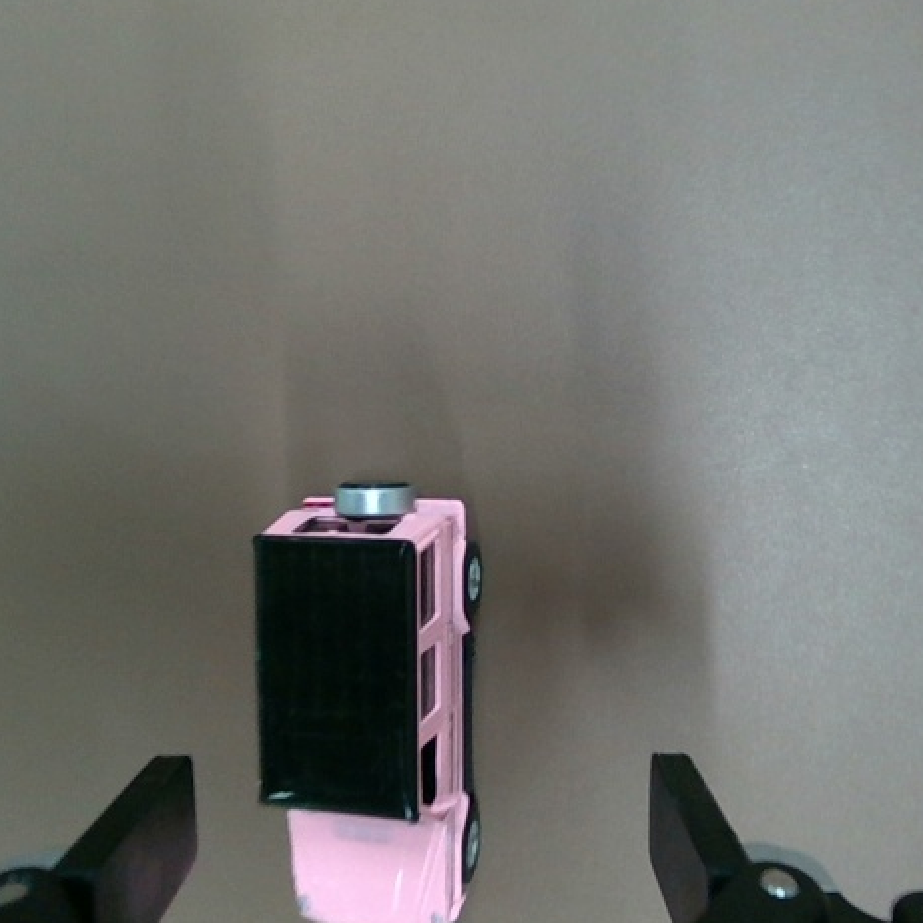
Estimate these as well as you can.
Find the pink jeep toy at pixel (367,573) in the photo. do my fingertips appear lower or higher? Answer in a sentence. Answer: The fingertips are lower in the photo.
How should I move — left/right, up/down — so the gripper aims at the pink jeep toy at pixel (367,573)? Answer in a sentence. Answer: Adjust 1 centimetre left and 4 centimetres up.
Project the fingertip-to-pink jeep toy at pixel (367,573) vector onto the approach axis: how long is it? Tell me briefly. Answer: Around 2 centimetres to go.
